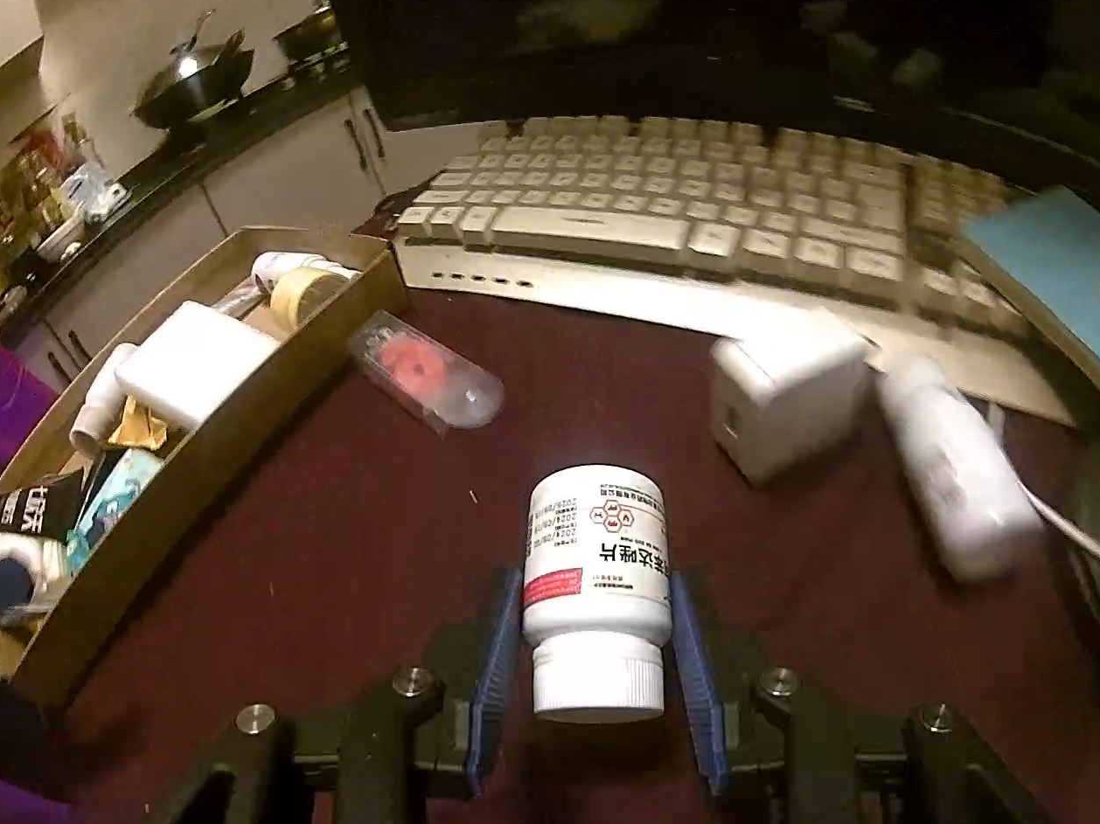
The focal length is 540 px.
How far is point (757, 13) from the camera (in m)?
0.21
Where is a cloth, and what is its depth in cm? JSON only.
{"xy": [366, 532], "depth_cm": 18.5}
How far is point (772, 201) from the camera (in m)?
0.23
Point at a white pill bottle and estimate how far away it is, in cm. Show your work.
Pixel: (595, 540)
Edge pixels: (523, 594), (669, 594)
Size in the image = 669 - 523 = 146 px
Physical size ≈ 3.1 cm
Distance = focal length · physical size / size in the image = 540 · 3.1 / 146 = 11.5 cm
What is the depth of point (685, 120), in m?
0.28
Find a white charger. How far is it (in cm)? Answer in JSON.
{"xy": [789, 390], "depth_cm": 15.1}
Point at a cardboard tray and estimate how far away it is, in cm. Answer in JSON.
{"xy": [254, 402], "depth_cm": 20.7}
